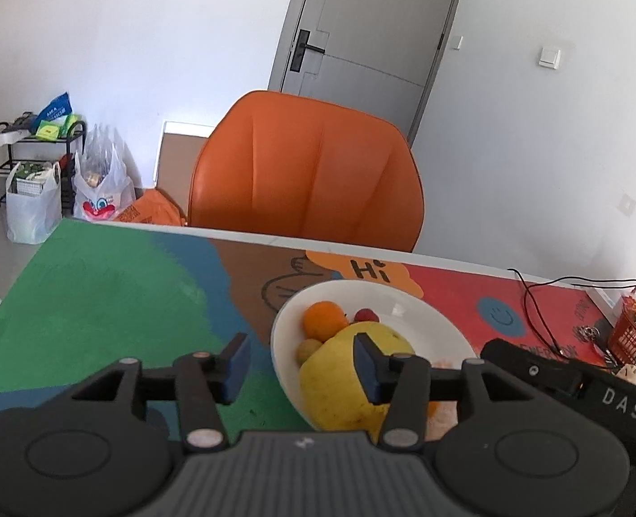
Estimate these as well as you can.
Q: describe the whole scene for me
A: The gripper is over a table with a brightly coloured cartoon covering, facing a white plate of fruit. An orange chair sits on the far side, with a grey door and white walls behind it. Plastic bags and a small black rack are off to the left, and dark cables lie on the right side of the table.
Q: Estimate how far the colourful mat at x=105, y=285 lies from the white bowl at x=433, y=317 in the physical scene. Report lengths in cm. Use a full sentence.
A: From the white bowl at x=433, y=317 to the colourful mat at x=105, y=285 it is 34.7 centimeters.
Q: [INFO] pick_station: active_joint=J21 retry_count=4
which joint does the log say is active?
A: The log gives the active joint as J21.
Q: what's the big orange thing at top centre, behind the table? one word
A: Chair
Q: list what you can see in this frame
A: A plate of fruit on a colourful table covering, an orange chair, a grey door, wall switches, plastic bags, a small black rack, some dark cables and the black gripper.
